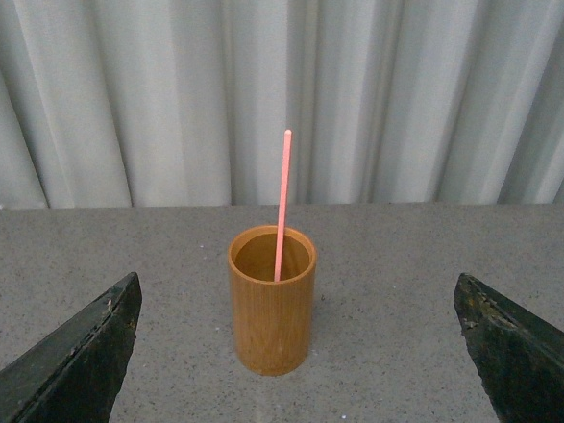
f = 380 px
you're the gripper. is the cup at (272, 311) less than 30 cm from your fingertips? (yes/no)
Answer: Yes.
